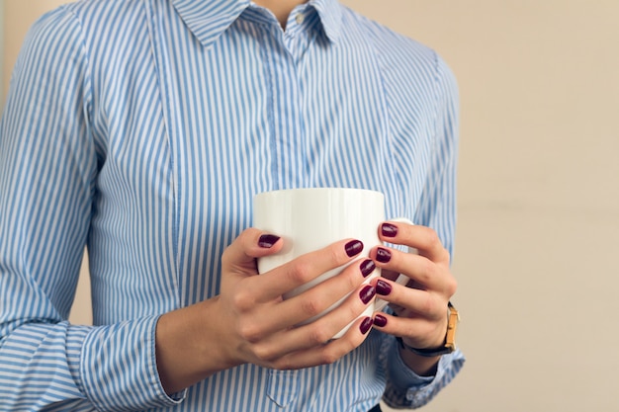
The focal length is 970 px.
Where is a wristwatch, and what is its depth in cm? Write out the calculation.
Position in the image: (448, 337)
Edges: (416, 354), (459, 320)
Size in pixels = √((459 - 416)² + (354 - 320)²) = 55 px
Real size ≈ 4.6 cm
Depth = focal length · real size / size in pixels = 970 · 4.6 / 55 = 81.1 cm
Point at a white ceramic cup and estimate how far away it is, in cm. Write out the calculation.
Position in the image: (320, 229)
Edges: (253, 213), (405, 277)
Size in pixels = √((405 - 253)² + (277 - 213)²) = 165 px
Real size ≈ 11.4 cm
Depth = focal length · real size / size in pixels = 970 · 11.4 / 165 = 67.0 cm
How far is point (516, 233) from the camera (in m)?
1.227
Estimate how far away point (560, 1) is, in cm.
120.9
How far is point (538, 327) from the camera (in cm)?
121.5
